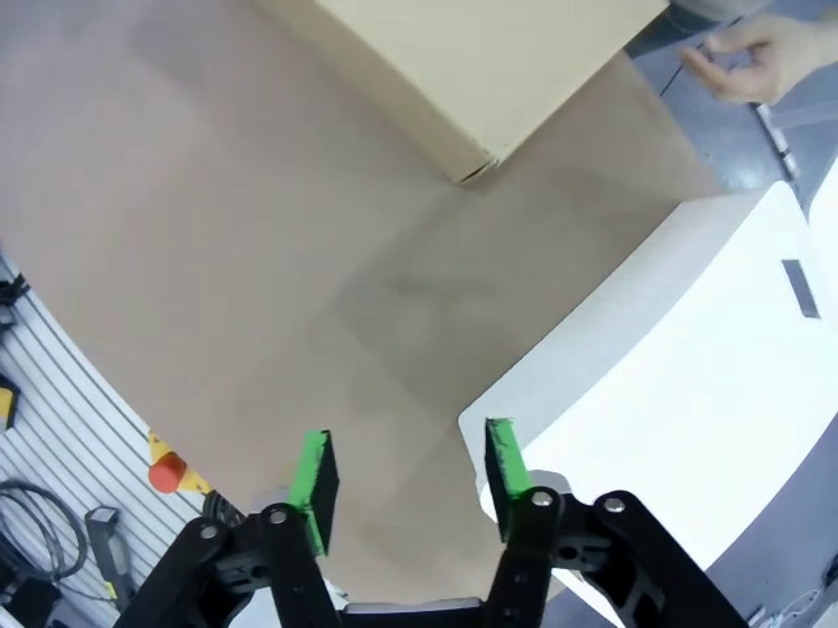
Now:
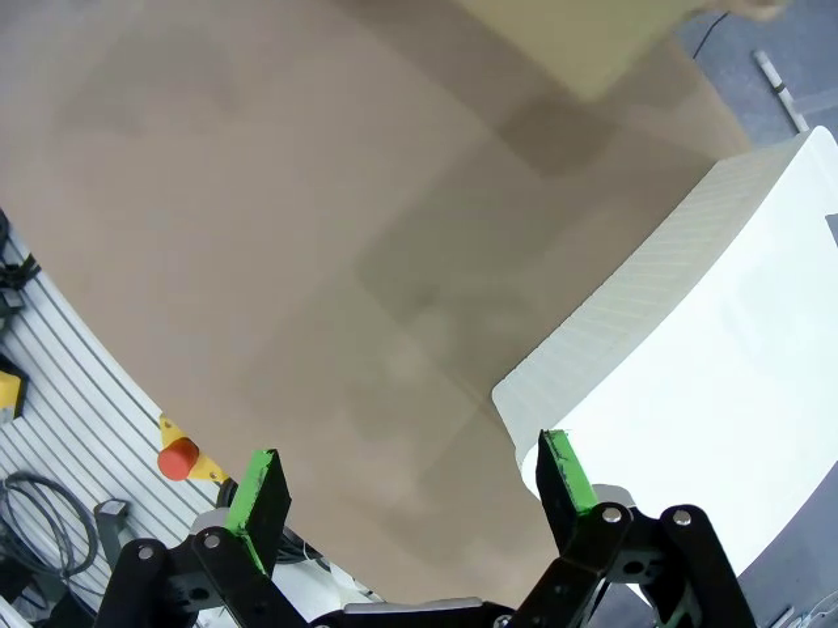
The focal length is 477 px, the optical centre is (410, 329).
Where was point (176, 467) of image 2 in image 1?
[165, 480]
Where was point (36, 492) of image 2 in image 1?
[26, 499]
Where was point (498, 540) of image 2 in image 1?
[465, 551]
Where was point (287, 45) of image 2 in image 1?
[271, 81]
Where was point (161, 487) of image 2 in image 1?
[150, 497]
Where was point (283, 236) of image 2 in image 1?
[267, 270]
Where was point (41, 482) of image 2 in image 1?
[32, 489]
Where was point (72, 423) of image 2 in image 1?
[63, 434]
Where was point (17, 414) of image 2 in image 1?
[9, 425]
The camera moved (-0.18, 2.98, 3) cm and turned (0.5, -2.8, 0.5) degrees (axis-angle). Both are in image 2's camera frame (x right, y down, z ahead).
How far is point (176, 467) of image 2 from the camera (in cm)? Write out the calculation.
Same point in image 1: (165, 480)
Lens distortion: too large to triangulate
Depth by eye ~ 44.1 cm
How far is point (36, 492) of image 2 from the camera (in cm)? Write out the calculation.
Same point in image 1: (26, 499)
Lens distortion: too large to triangulate
Depth by eye ~ 53.4 cm
